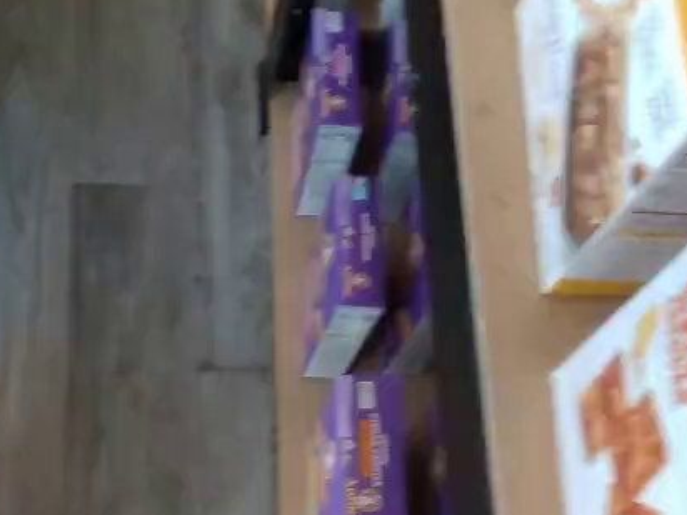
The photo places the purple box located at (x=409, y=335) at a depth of 39.7 inches.
